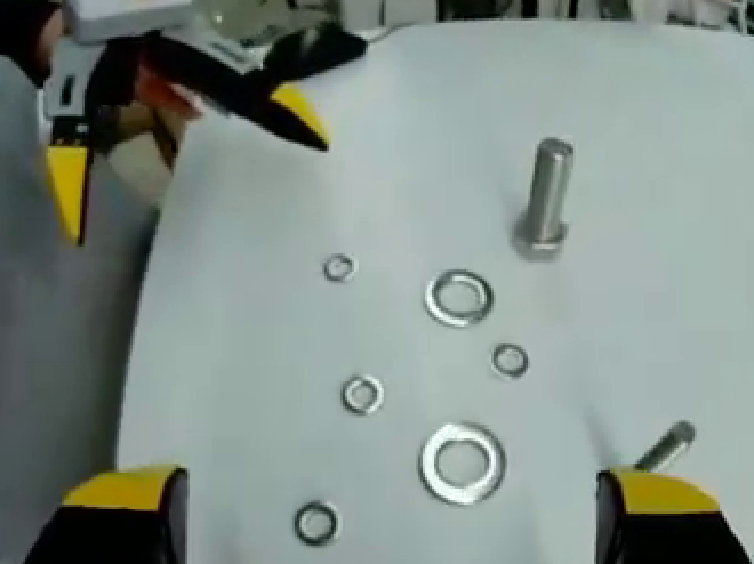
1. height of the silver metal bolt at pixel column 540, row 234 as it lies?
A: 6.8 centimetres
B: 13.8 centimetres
A
